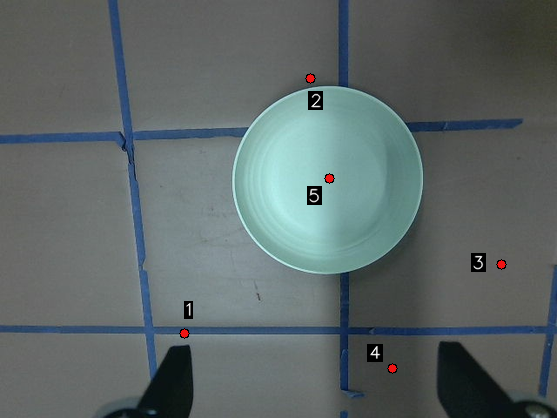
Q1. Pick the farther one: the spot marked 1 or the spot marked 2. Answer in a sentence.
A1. The spot marked 1 is the farther one.

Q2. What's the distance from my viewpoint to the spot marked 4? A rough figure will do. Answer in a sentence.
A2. Its depth is about 50 cm.

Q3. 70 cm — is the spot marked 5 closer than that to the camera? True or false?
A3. true

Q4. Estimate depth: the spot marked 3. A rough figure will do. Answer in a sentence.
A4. That's 46 cm.

